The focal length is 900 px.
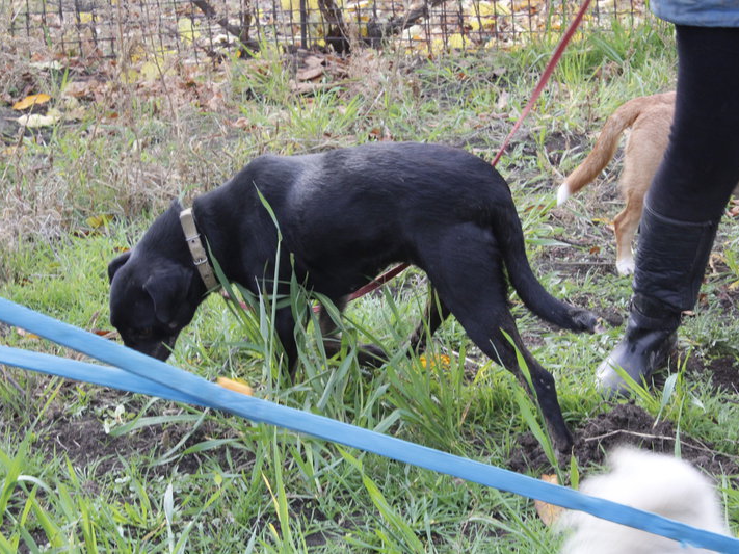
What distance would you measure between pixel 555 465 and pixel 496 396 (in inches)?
21.4

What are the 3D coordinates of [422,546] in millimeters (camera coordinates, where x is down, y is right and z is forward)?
(679, 134, 2269)

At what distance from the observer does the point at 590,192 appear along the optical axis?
455cm

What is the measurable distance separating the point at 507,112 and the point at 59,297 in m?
2.77

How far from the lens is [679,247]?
2.81 m

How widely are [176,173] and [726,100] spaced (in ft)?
9.67

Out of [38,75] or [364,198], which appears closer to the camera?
[364,198]

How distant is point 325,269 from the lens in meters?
3.16

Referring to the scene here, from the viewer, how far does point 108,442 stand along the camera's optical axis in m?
3.00

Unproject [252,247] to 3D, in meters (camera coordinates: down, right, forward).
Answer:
(-0.10, -0.41, 3.18)

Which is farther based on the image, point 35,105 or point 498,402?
point 35,105

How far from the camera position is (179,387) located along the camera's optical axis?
1337mm

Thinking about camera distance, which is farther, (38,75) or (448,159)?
(38,75)

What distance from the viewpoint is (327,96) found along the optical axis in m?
5.50

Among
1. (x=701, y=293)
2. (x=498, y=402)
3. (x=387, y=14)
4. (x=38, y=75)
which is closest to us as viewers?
(x=498, y=402)

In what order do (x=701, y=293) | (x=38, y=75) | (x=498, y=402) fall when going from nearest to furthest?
(x=498, y=402), (x=701, y=293), (x=38, y=75)

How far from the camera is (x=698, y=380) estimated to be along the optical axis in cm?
304

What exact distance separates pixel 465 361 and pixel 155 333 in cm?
115

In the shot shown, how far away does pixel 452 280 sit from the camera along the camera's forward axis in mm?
2773

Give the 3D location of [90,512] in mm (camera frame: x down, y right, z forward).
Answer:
(657, -776, 2508)

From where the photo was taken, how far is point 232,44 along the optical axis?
6.54m

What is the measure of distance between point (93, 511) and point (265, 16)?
4.98 m

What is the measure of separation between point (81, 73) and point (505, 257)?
4444mm
